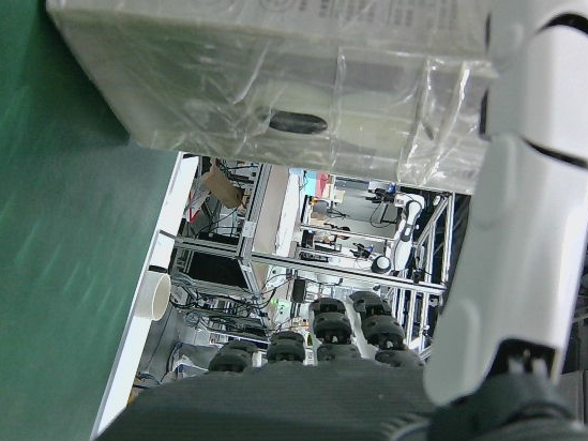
Which sits closer to the camera, pixel (545, 204) or pixel (102, 102), in this frame?
Answer:
pixel (545, 204)
Pixel (47, 361) and pixel (510, 321): which one is nearer to the camera?
Answer:
pixel (510, 321)
Can you see whether pixel (160, 126) or pixel (486, 427) is farther from the camera?
Answer:
pixel (160, 126)
quick q: pixel (500, 180) under 2in from the cam? Return a boolean.
Answer:
false
